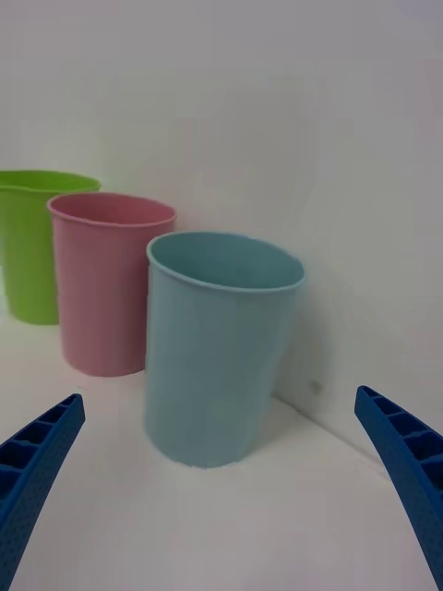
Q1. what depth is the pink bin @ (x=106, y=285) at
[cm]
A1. Depth: 44.7 cm.

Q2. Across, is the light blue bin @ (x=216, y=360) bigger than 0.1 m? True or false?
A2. True.

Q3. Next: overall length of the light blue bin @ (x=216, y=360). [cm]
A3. 26.8 cm or so.

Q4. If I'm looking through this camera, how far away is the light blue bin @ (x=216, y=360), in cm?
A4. Estimated at 33.8 cm.

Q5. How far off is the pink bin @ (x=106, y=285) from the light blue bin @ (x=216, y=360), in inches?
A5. roughly 7.4 in

